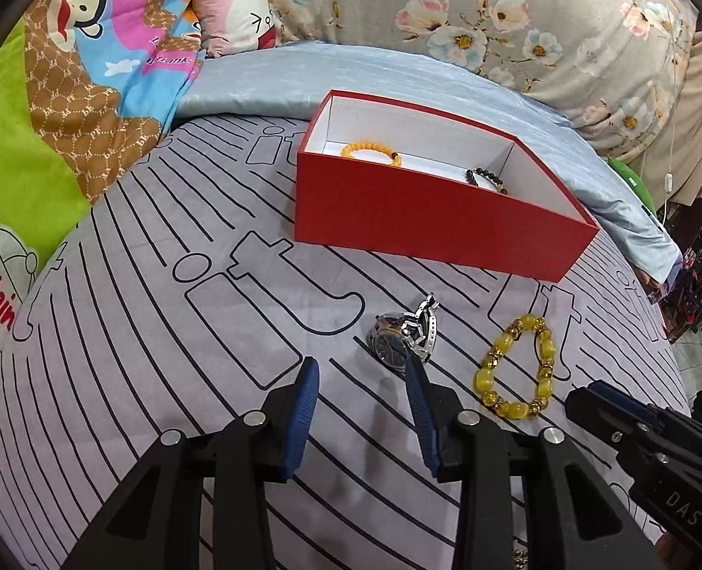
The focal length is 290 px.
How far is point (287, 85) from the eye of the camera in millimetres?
352

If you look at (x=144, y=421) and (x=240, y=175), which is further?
(x=240, y=175)

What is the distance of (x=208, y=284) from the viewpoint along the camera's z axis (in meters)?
0.16

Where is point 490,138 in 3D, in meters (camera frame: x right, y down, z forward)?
(0.163, -0.175, 0.285)

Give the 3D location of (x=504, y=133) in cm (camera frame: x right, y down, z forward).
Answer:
(18.0, -18.1, 27.7)

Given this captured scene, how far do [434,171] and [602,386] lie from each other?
26.4cm

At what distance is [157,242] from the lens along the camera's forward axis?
0.563 ft

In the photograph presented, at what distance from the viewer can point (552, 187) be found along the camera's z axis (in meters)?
0.22

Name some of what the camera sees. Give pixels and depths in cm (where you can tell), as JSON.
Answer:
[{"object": "yellow bead bracelet", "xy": [517, 366]}, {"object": "red box", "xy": [426, 221], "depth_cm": 17.3}, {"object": "silver watch", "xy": [403, 337], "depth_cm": 14.3}, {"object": "dark bead bracelet", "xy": [488, 176]}, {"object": "floral quilt", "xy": [525, 33]}, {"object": "light blue cover", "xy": [275, 82], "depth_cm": 35.6}]

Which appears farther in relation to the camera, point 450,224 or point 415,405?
point 450,224

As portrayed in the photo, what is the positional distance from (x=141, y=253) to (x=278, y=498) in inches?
6.83

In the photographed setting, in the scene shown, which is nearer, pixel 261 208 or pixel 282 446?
pixel 282 446

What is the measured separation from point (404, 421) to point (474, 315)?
0.09 m

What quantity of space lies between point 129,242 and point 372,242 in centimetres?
17.8

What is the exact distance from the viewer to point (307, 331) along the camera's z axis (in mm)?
151

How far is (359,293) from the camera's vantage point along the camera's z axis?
6.77 inches

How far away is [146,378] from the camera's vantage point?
11.6cm

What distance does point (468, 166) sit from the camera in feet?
1.04
